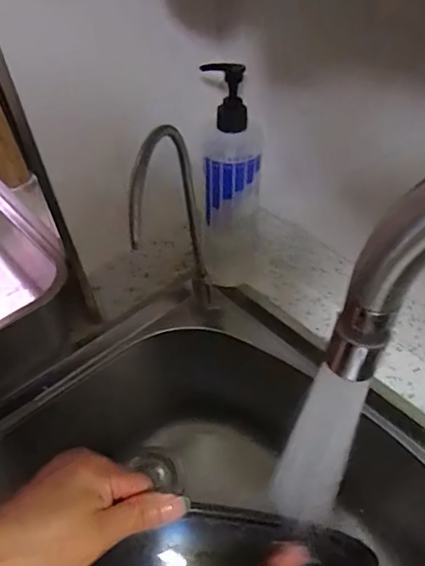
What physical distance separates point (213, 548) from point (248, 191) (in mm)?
337

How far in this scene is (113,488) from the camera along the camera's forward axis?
30.4 cm

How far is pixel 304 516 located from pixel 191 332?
29.6 centimetres

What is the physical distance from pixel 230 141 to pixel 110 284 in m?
0.210

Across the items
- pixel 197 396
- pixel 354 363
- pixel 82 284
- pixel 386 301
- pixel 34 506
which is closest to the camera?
pixel 386 301

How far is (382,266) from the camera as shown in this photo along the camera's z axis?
20.2 cm

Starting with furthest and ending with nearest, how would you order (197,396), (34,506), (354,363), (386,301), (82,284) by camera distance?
(197,396), (82,284), (34,506), (354,363), (386,301)

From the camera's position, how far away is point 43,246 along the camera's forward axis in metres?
0.534

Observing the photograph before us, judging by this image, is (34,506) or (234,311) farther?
(234,311)

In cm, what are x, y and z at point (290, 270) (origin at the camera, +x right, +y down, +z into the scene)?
(9.3, -1.5, 61.5)

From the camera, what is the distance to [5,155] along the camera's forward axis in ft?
1.383

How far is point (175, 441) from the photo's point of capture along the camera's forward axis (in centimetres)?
66.9

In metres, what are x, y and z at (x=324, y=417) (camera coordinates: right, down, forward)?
(0.059, 0.071, 0.270)

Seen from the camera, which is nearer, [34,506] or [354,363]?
[354,363]

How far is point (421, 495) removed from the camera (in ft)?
1.922

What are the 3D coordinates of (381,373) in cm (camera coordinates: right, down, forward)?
(17.2, 9.3, 52.4)

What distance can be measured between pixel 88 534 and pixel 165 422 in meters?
0.381

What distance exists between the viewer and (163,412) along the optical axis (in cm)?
65.5

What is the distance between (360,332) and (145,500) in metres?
0.172

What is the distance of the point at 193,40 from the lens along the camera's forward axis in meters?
0.474

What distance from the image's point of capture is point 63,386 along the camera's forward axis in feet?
1.830

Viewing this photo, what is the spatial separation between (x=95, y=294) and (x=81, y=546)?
33.1cm

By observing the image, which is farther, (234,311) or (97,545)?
(234,311)
